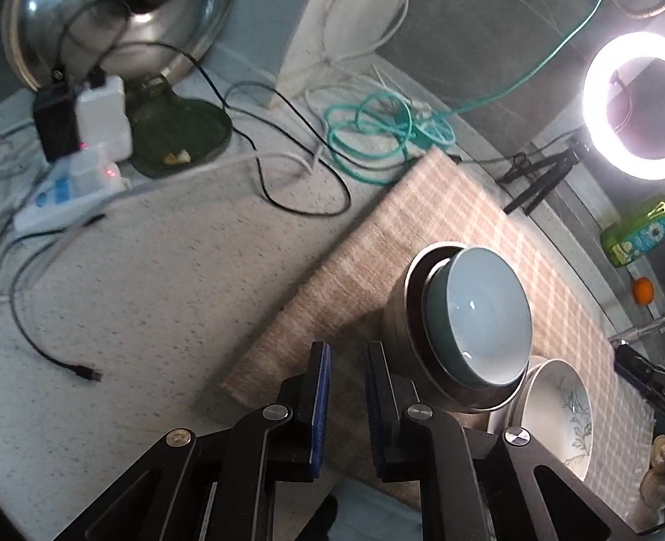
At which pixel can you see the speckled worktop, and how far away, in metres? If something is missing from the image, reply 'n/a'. (156, 297), 0.244 m
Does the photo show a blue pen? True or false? false
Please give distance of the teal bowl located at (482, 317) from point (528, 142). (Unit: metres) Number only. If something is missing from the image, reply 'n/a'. 0.476
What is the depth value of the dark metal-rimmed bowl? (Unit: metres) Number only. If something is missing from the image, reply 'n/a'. 0.210
